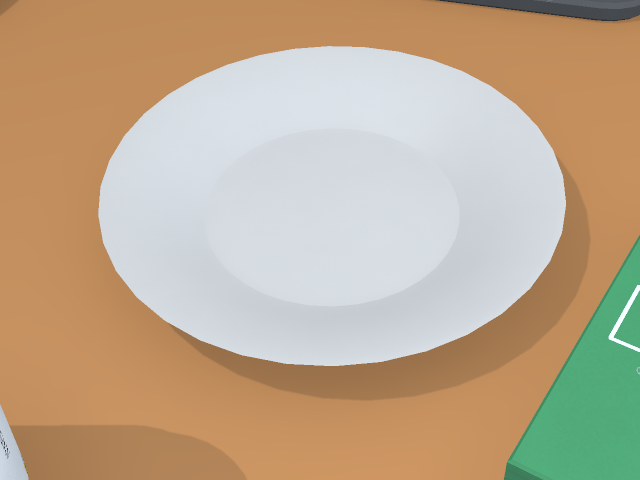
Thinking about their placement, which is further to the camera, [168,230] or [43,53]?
[43,53]

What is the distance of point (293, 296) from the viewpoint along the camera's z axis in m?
0.37

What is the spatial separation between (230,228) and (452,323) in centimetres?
9.9

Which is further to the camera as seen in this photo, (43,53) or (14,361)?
(43,53)

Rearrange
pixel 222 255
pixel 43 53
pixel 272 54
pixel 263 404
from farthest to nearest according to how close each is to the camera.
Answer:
1. pixel 43 53
2. pixel 272 54
3. pixel 222 255
4. pixel 263 404

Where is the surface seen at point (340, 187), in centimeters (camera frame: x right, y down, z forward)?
(0.8, -2.1, 41.3)

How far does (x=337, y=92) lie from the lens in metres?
0.44

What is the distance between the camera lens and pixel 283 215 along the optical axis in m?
0.40

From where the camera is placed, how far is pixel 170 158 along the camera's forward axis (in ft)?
1.36

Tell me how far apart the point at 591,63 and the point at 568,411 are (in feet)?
0.82

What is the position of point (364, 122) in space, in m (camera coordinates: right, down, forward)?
(0.019, -0.049, 0.438)

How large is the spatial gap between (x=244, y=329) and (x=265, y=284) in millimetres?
32

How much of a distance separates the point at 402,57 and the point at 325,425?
17.8 cm

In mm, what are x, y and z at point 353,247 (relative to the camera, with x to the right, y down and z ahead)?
(12, 3, 390)

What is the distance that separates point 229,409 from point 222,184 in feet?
0.35

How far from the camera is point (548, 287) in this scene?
1.243 ft

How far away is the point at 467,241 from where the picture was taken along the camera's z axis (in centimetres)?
38.7

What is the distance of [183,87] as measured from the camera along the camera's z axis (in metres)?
0.44

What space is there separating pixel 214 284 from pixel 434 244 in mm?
83

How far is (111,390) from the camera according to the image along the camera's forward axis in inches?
13.87

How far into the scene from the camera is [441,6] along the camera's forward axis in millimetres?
507

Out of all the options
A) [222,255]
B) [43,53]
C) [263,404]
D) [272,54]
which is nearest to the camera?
[263,404]

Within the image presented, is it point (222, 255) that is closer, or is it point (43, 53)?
point (222, 255)
